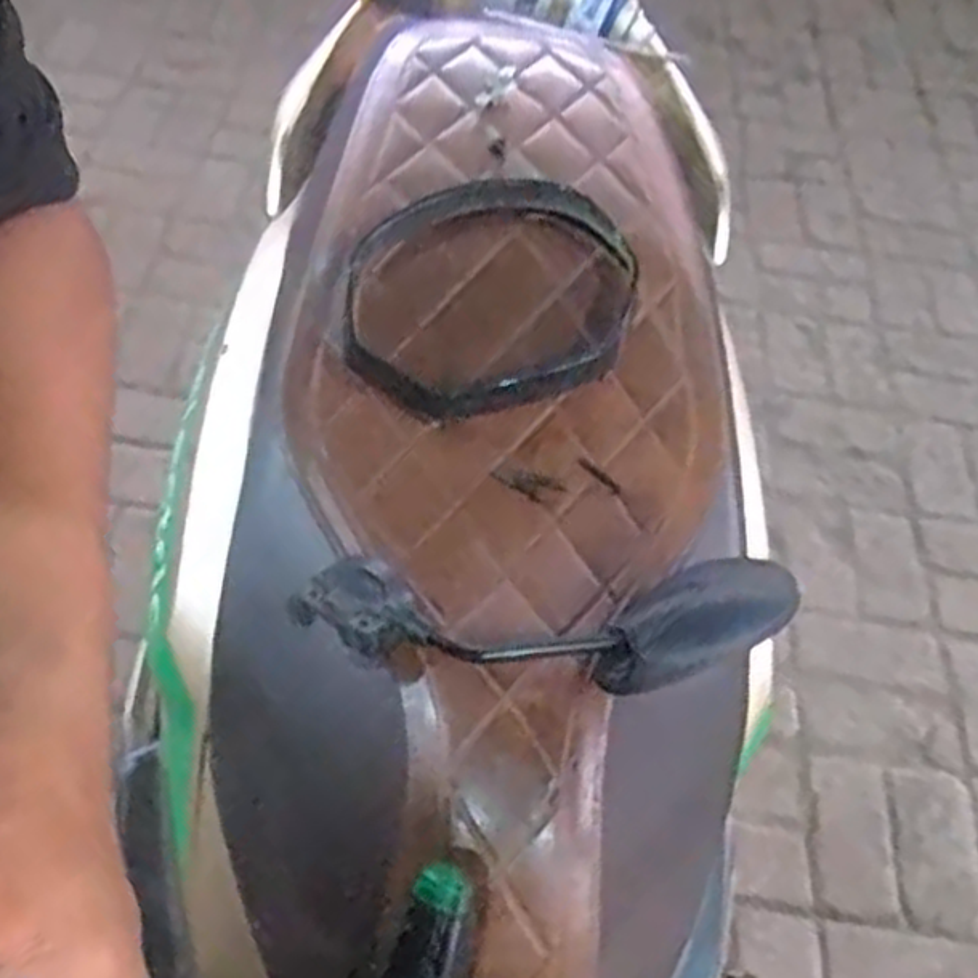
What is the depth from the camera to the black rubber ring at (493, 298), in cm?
68.6
